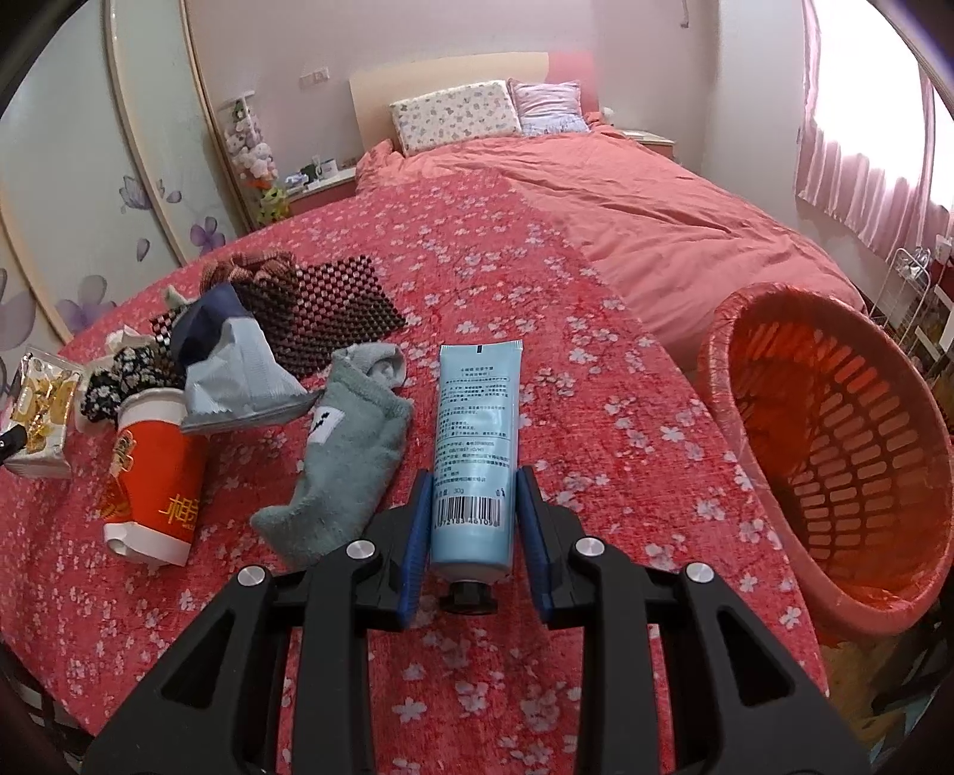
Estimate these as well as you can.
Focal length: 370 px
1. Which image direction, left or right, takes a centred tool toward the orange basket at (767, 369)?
right
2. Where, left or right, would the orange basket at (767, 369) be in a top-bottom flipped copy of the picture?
right
